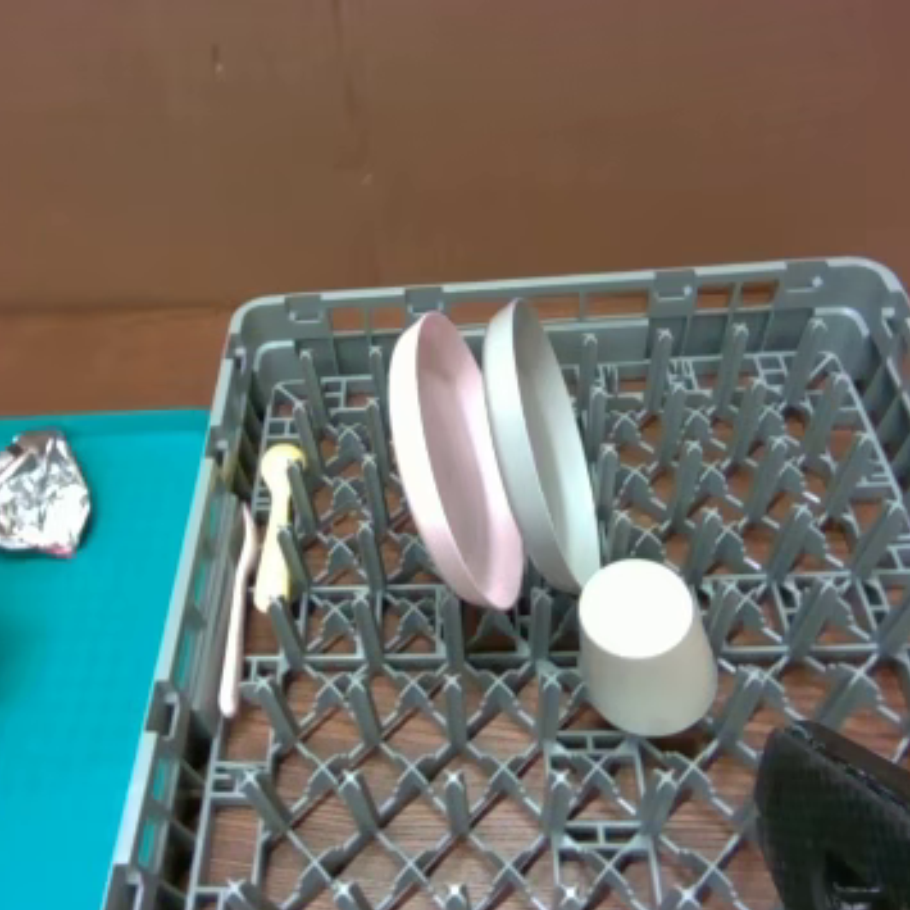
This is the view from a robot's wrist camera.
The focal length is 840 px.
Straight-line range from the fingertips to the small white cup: 13.9 inches.
